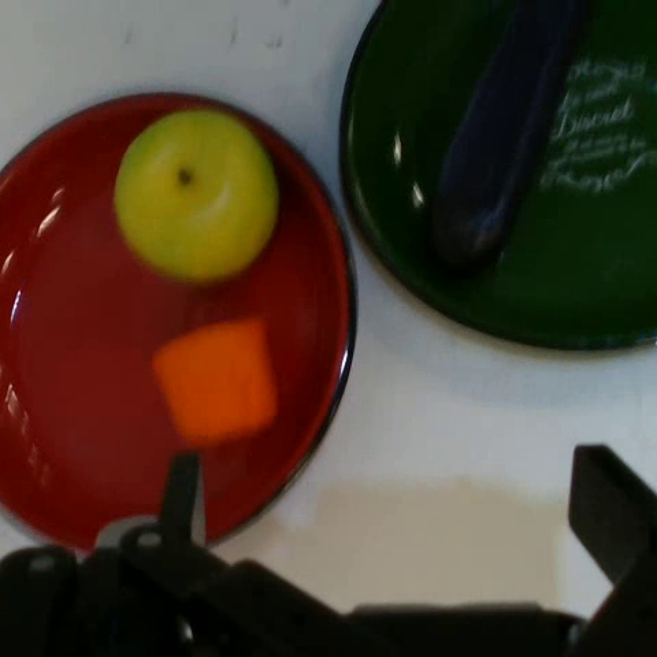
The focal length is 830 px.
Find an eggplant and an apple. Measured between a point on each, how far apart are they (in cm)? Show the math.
Eggplant: pixel (504, 136), depth ~ 38.4 cm
Apple: pixel (195, 195), depth ~ 40.2 cm
Offset in the image plane ~ 14.5 cm
Depth offset = 40.2 - 38.4 = 1.8 cm
Total distance = sqrt(offset in the image plane**2 + depth offset**2) = sqrt(14.5**2 + 1.8**2) = 14.6 cm
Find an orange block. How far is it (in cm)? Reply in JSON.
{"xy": [216, 382], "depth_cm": 39.5}
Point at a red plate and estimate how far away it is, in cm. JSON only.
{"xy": [25, 371], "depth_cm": 48.9}
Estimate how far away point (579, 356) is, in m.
0.392
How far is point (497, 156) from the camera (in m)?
0.383
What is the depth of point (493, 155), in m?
0.384
